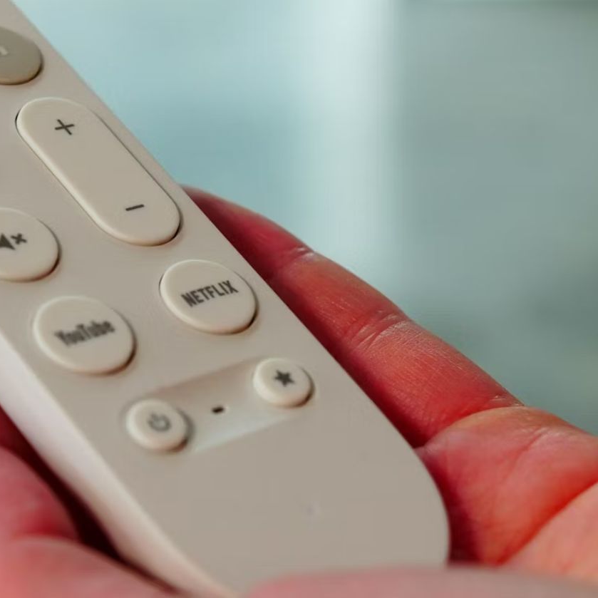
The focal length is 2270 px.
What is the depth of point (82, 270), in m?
0.32
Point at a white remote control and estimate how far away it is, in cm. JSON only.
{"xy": [54, 246], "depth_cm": 32.3}
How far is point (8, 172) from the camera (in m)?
0.33
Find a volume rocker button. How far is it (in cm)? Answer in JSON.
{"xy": [99, 171], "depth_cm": 33.7}
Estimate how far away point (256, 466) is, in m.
0.30
